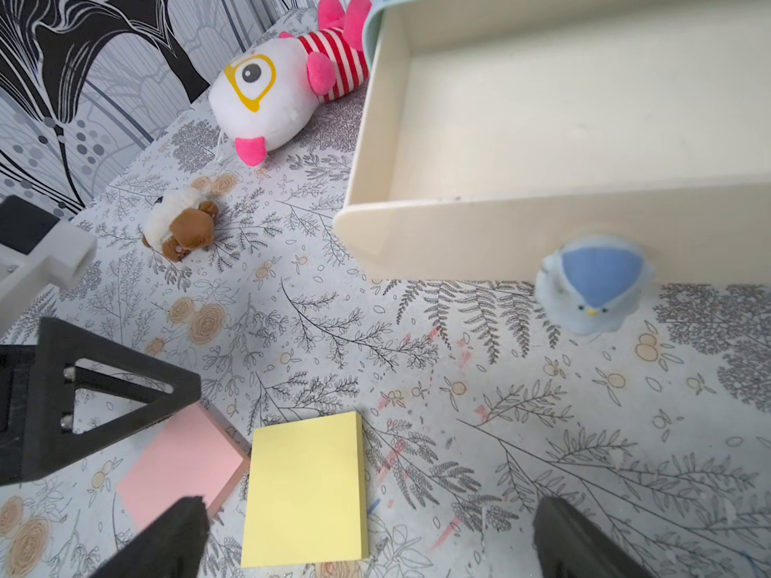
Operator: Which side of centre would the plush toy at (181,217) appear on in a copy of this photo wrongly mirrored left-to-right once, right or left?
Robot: Right
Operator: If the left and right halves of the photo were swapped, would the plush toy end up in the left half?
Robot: No
